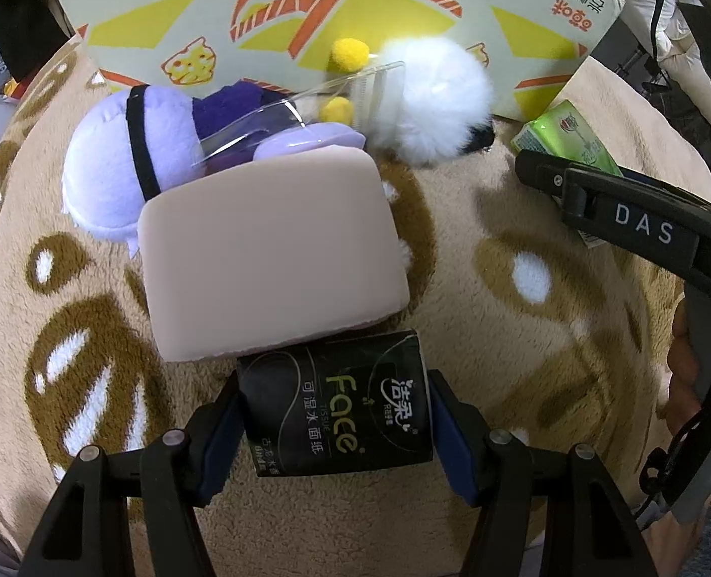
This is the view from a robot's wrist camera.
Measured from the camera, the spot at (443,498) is 11.5 cm away.
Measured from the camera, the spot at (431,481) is 11.5 cm away.
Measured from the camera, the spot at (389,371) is 9.4 cm away.
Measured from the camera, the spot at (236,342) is 7.6 cm away.
